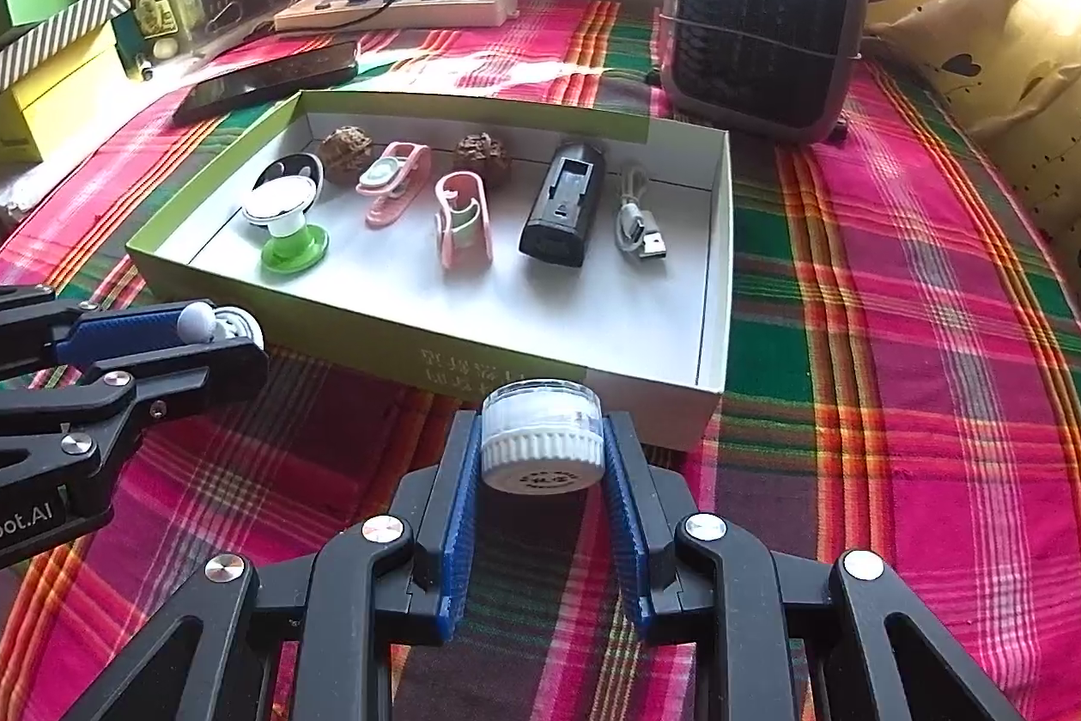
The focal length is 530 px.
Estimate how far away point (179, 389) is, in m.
0.11
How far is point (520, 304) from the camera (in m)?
0.20
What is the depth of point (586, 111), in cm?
23.9
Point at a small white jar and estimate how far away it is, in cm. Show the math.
Position in the image: (540, 436)
Opposite edges: (480, 440), (603, 436)
Size in pixels = √((603 - 480)² + (440 - 436)²) = 123 px
Physical size ≈ 2.6 cm
Distance = focal length × physical size / size in pixels = 530 × 2.6 / 123 = 11.2 cm
